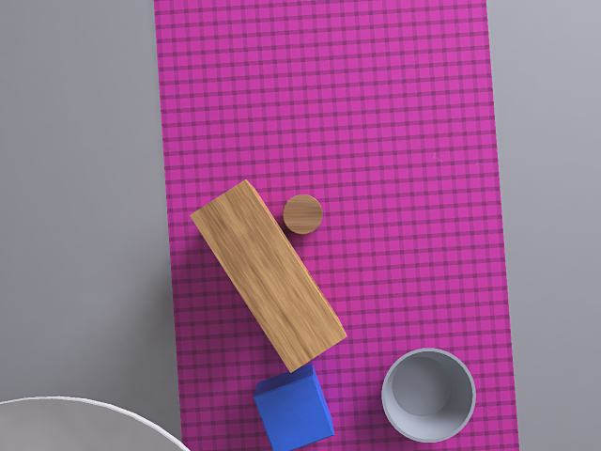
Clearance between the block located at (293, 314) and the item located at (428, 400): 4.5 cm
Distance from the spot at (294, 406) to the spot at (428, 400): 10.8 cm
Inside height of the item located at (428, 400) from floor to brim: 2.6 cm
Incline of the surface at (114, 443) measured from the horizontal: 38°
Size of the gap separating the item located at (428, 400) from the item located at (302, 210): 10.8 cm
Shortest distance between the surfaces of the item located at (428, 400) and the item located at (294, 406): 3.8 cm
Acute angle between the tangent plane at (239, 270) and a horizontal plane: 0°
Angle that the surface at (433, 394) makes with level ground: 0°
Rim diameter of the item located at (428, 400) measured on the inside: 6.2 cm
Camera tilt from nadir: 1°
